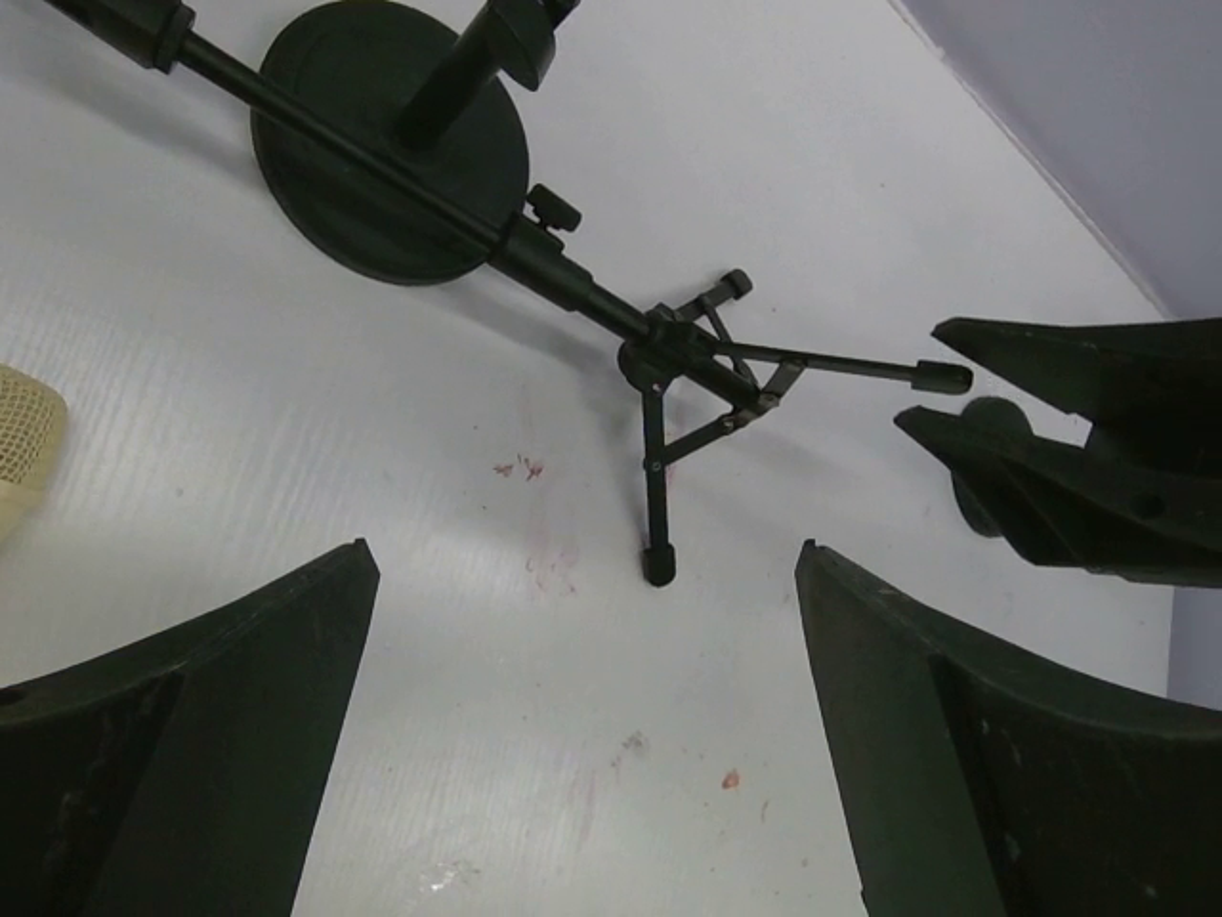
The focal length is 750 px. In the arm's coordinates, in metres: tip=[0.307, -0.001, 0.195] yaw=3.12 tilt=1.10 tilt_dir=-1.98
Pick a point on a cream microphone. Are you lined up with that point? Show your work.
Cream microphone: at (31, 409)
Where the gripper would land, going straight down: (326, 552)
Error right in the image ≈ -0.095 m
Error up in the image ≈ 0.044 m
Image right, in the arm's axes = (cos(yaw), sin(yaw)) = (cos(3.12), sin(3.12)) = (-1.000, 0.022)
Image up, in the arm's axes = (-sin(yaw), cos(yaw)) = (-0.022, -1.000)
Move = error right × image right + error up × image up = -0.095 × (-1.000, 0.022) + 0.044 × (-0.022, -1.000) = (0.094, -0.046) m
Goal = tip + move = (0.307, -0.001) + (0.094, -0.046) = (0.401, -0.047) m
Length of the move = √(0.094² + (-0.046)²) = 0.105 m
Lined up (within 0.02 m)? 0.105 ≥ 0.02, so no
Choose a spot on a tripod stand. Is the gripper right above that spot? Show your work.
Tripod stand: at (392, 153)
Where the gripper would land, going straight down: (326, 552)
Error right in the image ≈ 0.013 m
Error up in the image ≈ 0.157 m
Image right, in the arm's axes = (cos(yaw), sin(yaw)) = (cos(3.12), sin(3.12)) = (-1.000, 0.022)
Image up, in the arm's axes = (-sin(yaw), cos(yaw)) = (-0.022, -1.000)
Move = error right × image right + error up × image up = 0.013 × (-1.000, 0.022) + 0.157 × (-0.022, -1.000) = (-0.016, -0.157) m
Goal = tip + move = (0.307, -0.001) + (-0.016, -0.157) = (0.291, -0.158) m
Length of the move = √((-0.016)² + (-0.157)²) = 0.158 m
Lined up (within 0.02 m)? 0.158 ≥ 0.02, so no
